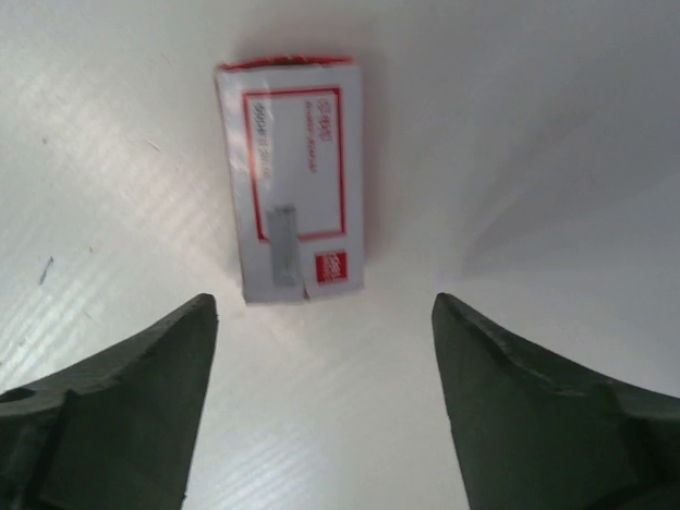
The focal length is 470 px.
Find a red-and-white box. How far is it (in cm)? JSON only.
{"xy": [289, 95], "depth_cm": 12.1}
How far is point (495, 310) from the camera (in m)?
0.165
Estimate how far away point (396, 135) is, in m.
0.141
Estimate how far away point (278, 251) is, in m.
0.140
